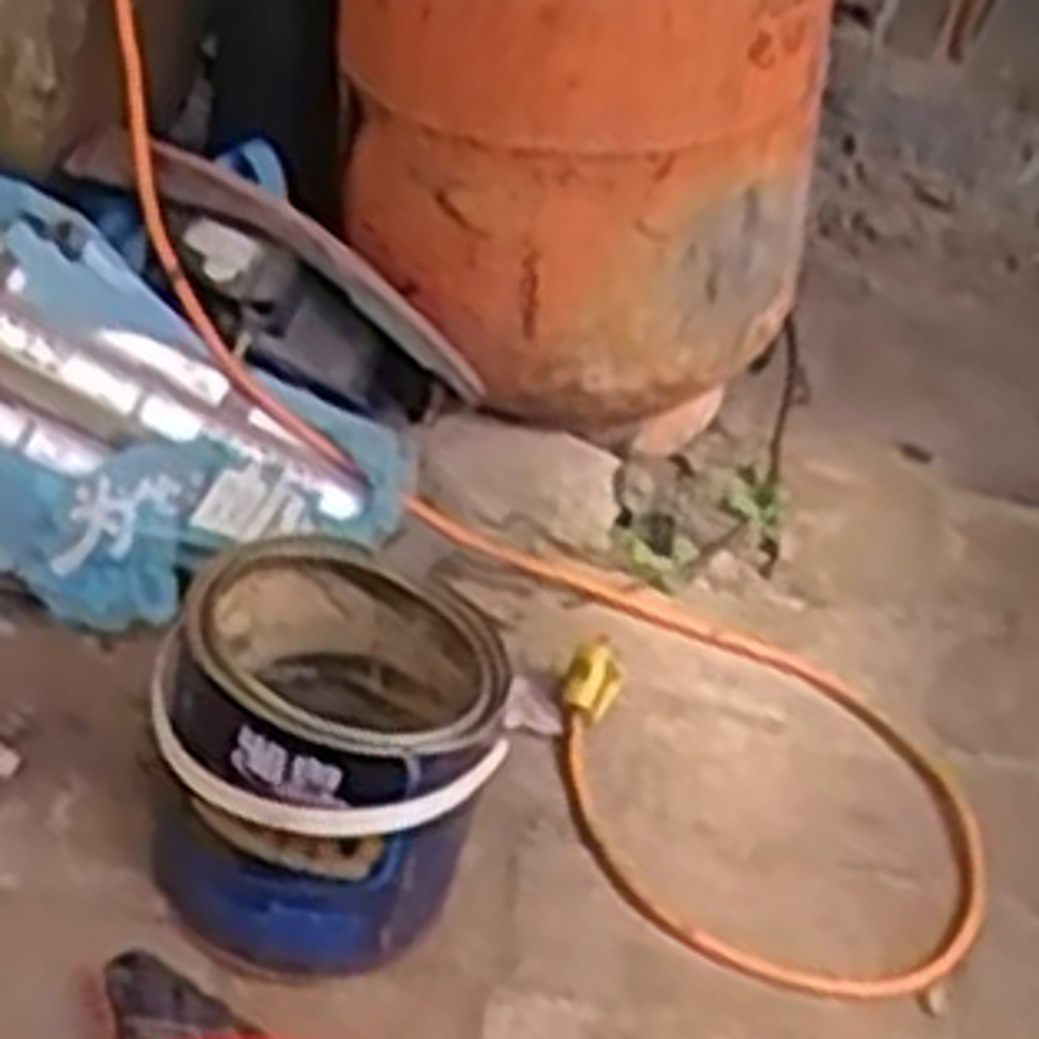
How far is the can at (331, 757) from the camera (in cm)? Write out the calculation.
Edges: (325, 538), (325, 978)
Physical size ≈ 22.5 cm
Apparent size = 978 − 538 = 440 px
Focal length ≈ 2130 px
Depth = focal length × physical size / apparent size = 2130 × 22.5 / 440 = 108.9 cm
